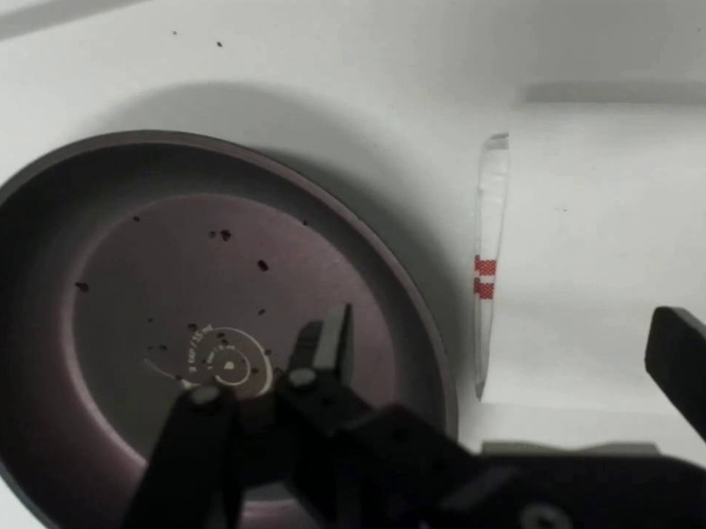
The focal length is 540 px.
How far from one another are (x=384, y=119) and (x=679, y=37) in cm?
15.3

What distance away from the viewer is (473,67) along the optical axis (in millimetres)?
281

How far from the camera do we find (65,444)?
0.404 meters

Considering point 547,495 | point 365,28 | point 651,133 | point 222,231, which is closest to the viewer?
point 547,495

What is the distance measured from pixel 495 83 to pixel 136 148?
7.62 inches

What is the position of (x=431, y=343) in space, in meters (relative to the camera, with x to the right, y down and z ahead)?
(0.040, 0.040, 0.272)

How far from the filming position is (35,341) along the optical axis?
1.295 feet

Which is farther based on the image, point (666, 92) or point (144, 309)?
point (144, 309)

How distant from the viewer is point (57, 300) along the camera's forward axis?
38.8 centimetres

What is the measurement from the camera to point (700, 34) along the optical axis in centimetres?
25.1

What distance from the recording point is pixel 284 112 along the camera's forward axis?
0.313 metres

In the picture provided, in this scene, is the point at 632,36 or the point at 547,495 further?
the point at 632,36

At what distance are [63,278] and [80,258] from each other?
2.0cm

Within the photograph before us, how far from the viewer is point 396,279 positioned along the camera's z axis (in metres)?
0.283

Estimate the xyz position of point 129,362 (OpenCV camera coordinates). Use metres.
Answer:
(-0.156, 0.069, 0.393)

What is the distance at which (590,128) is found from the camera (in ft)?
0.860

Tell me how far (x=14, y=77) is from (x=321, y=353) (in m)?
0.326
